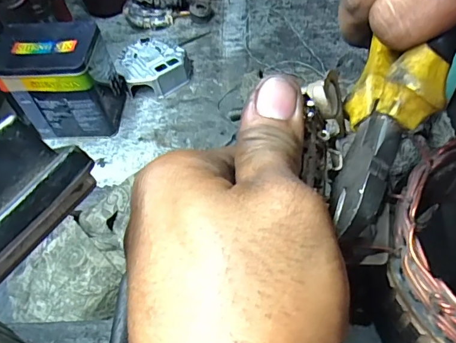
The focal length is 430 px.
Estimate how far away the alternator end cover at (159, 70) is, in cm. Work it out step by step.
Endpoints: (116, 67), (192, 67)
Actual size ~ 11.7 cm
Size in the image = 192 - 116 = 76 px
Depth = focal length * actual size / size in the image = 430 * 11.7 / 76 = 66.2 cm
